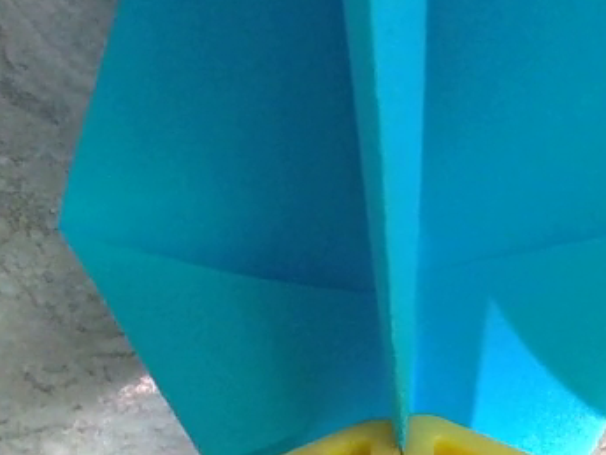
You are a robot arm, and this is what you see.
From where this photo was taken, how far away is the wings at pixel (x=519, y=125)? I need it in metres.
0.079 metres.
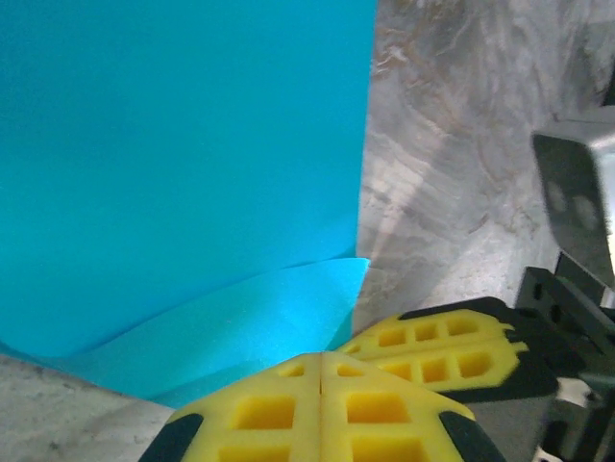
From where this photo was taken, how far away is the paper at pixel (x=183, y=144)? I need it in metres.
0.083 metres.
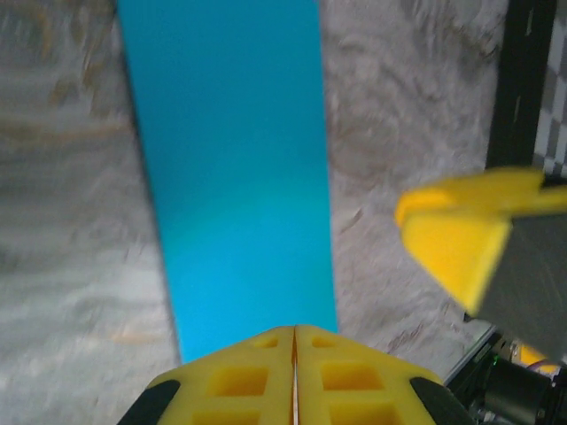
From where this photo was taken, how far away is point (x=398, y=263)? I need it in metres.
0.260 metres.
